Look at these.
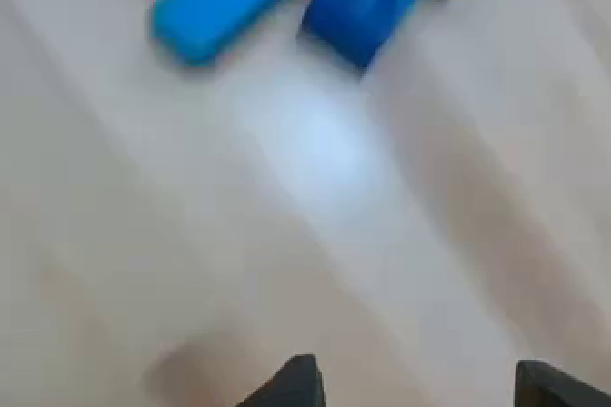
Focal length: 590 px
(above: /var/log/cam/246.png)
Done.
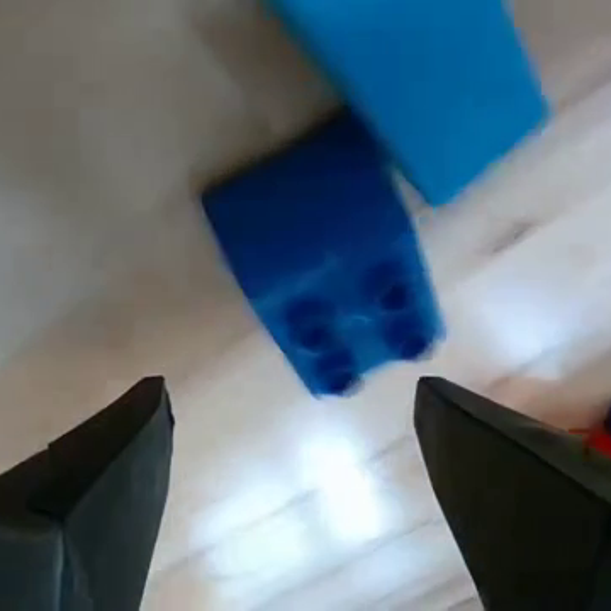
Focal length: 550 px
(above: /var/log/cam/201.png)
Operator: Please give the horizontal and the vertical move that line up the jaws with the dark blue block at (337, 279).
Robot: Move the gripper 0.5 centimeters to the right and 2.6 centimeters up.
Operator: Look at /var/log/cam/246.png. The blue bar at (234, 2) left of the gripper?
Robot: Yes
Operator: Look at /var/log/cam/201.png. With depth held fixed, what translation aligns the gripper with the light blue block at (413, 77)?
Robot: Go 1.3 centimeters to the right and 5.9 centimeters up.
